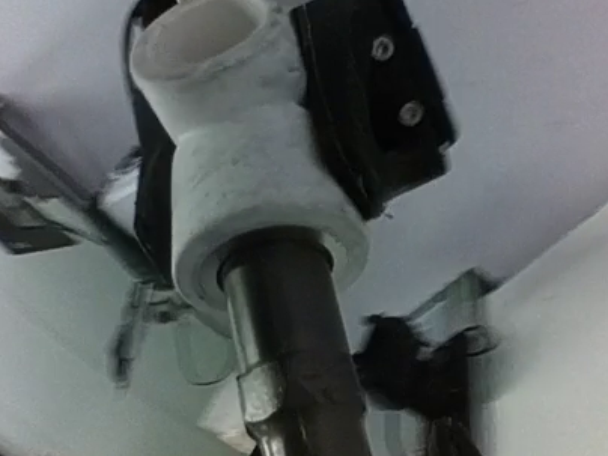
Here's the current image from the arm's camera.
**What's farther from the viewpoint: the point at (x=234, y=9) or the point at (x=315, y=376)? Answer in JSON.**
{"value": "point at (x=234, y=9)"}

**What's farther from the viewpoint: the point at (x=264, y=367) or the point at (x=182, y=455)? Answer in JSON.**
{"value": "point at (x=182, y=455)"}

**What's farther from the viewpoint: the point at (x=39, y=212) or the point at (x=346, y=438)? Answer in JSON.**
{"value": "point at (x=39, y=212)"}

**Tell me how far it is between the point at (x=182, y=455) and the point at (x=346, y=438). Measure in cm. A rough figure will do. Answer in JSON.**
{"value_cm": 210}

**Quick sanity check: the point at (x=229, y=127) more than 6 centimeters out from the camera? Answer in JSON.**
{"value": true}

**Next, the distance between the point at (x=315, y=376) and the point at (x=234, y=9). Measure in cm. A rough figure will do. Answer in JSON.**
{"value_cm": 7}

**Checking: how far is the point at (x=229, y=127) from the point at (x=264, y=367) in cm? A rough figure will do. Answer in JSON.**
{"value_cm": 4}

